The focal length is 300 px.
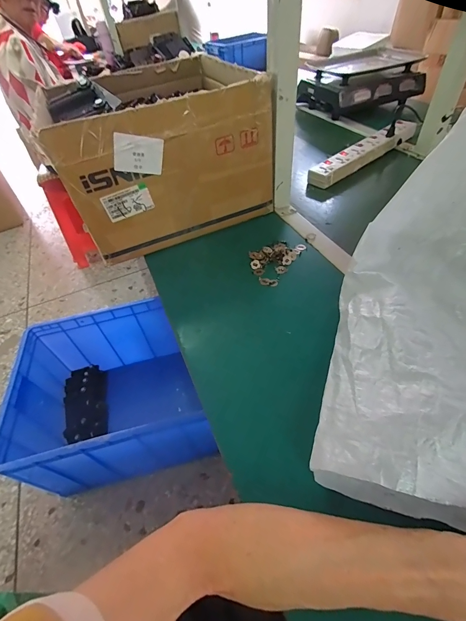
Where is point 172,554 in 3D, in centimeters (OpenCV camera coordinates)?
(-4.8, 19.3, 23.6)

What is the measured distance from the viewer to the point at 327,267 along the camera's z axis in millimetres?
521

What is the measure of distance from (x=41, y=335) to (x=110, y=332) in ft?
0.77

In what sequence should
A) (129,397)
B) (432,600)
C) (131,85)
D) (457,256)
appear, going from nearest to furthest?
(432,600) → (457,256) → (131,85) → (129,397)

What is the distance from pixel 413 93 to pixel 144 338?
133.9 centimetres

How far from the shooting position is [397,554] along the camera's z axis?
0.719ft

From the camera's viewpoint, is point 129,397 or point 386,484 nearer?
point 386,484

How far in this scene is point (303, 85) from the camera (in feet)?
3.64

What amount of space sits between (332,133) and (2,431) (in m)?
1.45

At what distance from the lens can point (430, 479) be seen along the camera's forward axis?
0.23m

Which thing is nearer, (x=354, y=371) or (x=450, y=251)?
(x=354, y=371)

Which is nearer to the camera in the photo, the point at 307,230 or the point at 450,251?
the point at 450,251

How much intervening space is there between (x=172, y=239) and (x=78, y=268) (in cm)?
165.4

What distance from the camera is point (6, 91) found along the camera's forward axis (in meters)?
1.29

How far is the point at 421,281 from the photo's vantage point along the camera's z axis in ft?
1.31

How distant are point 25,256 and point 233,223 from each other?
2164 millimetres

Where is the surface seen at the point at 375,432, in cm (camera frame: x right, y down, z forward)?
(12.5, 10.7, 26.2)

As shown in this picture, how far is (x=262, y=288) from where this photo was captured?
0.51 m

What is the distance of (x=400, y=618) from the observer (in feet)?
0.72

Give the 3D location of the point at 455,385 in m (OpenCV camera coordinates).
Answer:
(0.199, 0.067, 0.267)

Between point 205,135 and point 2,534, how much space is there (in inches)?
52.13

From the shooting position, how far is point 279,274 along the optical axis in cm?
52.9

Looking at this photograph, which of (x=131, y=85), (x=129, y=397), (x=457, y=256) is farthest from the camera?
(x=129, y=397)
